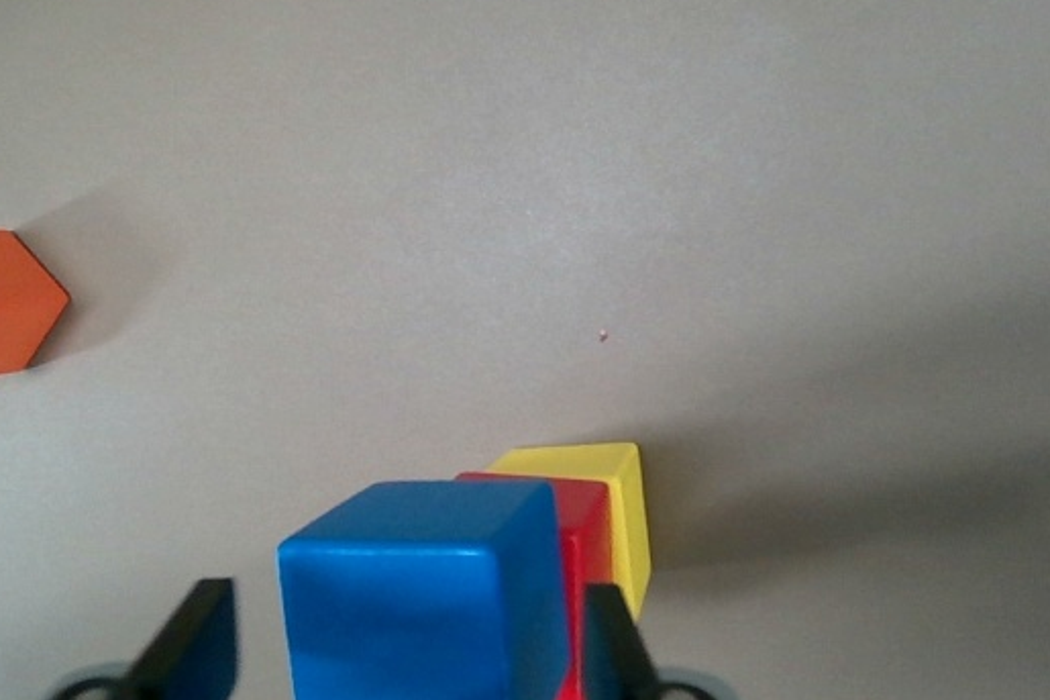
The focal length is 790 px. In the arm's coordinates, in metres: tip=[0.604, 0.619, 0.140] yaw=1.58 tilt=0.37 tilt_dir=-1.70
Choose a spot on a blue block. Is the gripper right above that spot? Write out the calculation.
Blue block: at (421, 623)
Where the gripper would land: (416, 619)
Offset right in the image ~ 0.005 m
Offset up in the image ~ 0.004 m
Image right, in the arm's axes = (cos(yaw), sin(yaw)) = (cos(1.58), sin(1.58)) = (-0.009, 1.000)
Image up, in the arm's axes = (-sin(yaw), cos(yaw)) = (-1.000, -0.009)
Move = offset right * image right + offset up * image up = 0.005 * (-0.009, 1.000) + 0.004 * (-1.000, -0.009) = (-0.004, 0.005) m
Target = tip + move = (0.604, 0.619) + (-0.004, 0.005) = (0.600, 0.624) m
Length of the move = sqrt((-0.004)**2 + 0.005**2) = 0.006 m
Lined up (within 0.02 m)? 0.006 < 0.02, so yes
